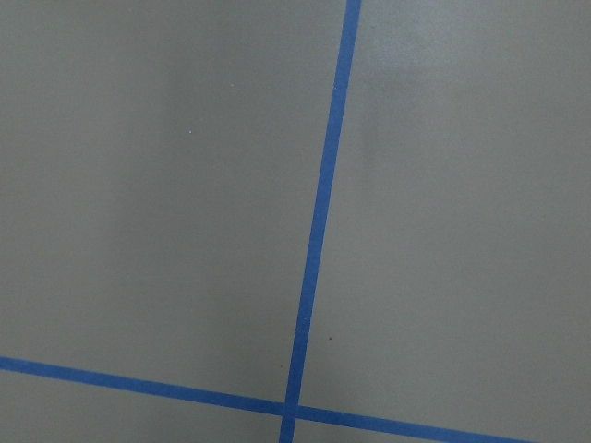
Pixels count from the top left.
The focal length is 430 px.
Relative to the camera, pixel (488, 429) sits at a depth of 306mm.
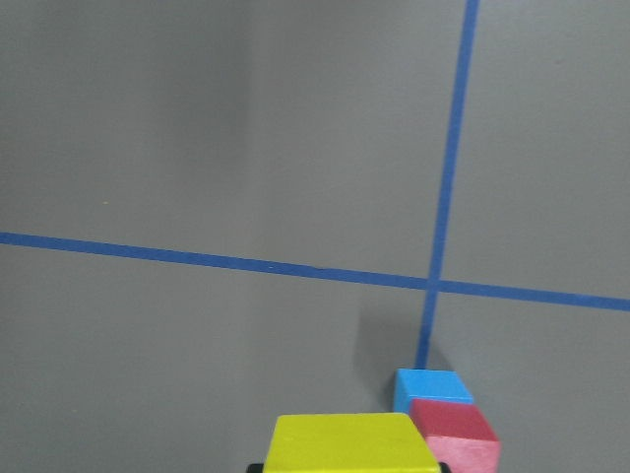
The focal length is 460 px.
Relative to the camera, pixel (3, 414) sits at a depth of 405mm.
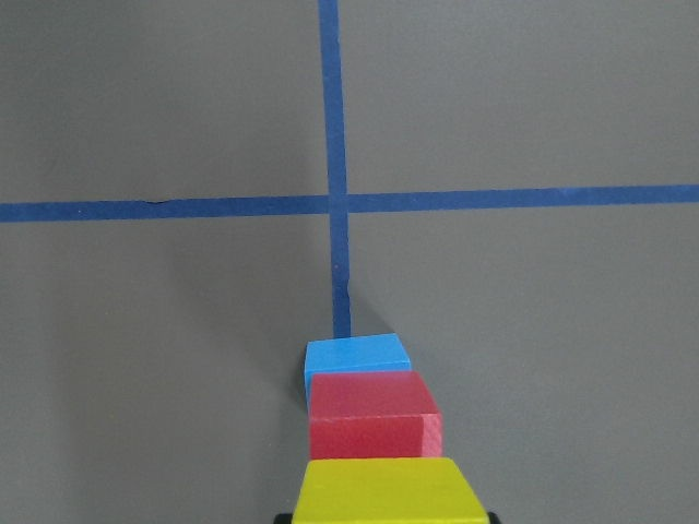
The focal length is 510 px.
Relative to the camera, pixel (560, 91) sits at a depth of 271mm.
